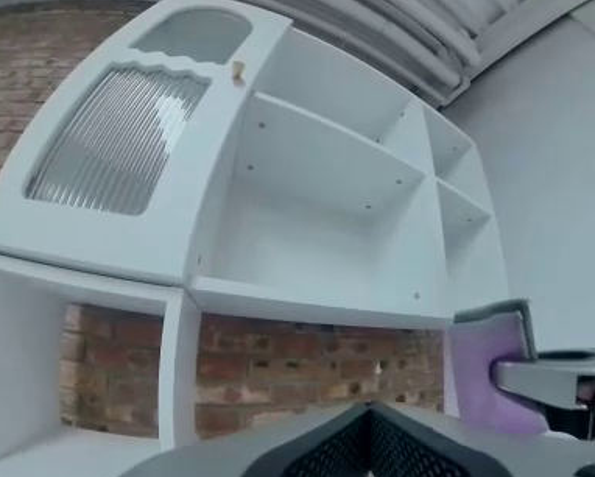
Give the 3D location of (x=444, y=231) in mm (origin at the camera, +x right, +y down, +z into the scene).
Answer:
(476, -39, 678)

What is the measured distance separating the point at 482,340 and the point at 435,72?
4.622 feet

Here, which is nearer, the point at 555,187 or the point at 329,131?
the point at 329,131

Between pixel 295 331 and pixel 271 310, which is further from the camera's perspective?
pixel 295 331

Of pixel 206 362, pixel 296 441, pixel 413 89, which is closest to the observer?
pixel 296 441

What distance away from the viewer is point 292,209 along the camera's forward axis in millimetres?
625

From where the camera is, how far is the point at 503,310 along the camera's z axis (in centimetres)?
13.8

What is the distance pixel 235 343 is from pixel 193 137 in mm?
433

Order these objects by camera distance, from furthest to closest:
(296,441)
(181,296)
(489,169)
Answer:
(489,169) → (181,296) → (296,441)

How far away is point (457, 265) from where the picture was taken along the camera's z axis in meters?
0.629

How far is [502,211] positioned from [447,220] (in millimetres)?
486

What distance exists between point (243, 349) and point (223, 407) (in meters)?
0.143

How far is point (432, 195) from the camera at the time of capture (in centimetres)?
47.4

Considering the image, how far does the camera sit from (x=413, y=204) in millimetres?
512

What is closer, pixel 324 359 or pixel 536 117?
pixel 324 359

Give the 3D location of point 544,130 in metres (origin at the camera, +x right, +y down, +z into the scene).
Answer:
(1.031, -0.566, 0.663)

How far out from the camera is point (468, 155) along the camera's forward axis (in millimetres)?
708

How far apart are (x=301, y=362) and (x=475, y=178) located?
2.654ft

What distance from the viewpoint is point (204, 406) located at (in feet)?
1.505

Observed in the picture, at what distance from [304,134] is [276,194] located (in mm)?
198

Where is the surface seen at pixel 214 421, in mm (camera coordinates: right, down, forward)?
(-217, 396, 450)

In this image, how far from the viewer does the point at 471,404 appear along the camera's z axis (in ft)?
0.474

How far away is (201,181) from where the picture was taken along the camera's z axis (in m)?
0.292
